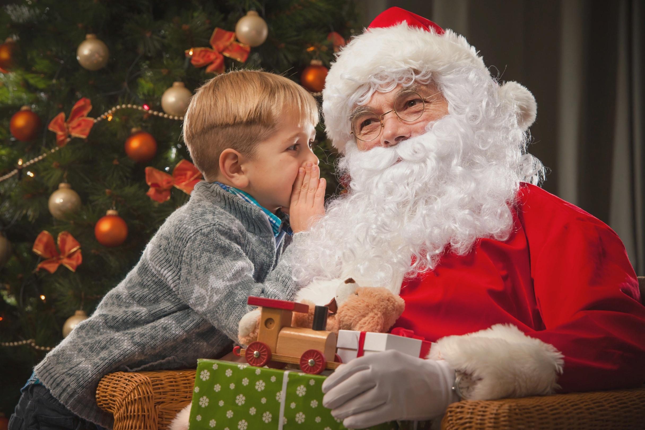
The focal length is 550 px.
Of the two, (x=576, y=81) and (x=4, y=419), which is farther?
(x=576, y=81)

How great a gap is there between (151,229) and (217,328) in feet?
4.01

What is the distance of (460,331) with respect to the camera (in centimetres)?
145

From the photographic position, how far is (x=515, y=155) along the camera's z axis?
6.09 feet

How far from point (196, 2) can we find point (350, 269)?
1725 mm

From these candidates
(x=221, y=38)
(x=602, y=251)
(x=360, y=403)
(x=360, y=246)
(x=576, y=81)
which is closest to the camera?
(x=360, y=403)

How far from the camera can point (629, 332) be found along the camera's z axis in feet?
4.23

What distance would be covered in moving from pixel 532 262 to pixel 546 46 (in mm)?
2665

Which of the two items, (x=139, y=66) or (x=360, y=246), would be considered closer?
(x=360, y=246)

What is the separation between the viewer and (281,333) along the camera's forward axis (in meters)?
1.18

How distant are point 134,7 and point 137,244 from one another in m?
1.22

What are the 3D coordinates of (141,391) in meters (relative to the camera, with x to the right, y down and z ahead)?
(-0.48, 0.47, 1.46)

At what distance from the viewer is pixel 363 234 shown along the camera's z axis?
5.64 ft

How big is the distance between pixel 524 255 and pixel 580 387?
0.41 metres

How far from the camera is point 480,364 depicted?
1137mm

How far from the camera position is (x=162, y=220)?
2.64 meters

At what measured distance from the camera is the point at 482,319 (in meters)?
1.43

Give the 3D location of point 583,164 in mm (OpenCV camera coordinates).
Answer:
(1701, -333, 3617)

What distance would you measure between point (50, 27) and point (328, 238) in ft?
6.61

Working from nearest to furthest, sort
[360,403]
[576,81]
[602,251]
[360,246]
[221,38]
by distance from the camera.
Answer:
[360,403]
[602,251]
[360,246]
[221,38]
[576,81]

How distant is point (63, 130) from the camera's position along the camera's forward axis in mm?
2668

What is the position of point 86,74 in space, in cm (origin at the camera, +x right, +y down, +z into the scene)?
(-119, -71, 280)

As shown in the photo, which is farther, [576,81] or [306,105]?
[576,81]
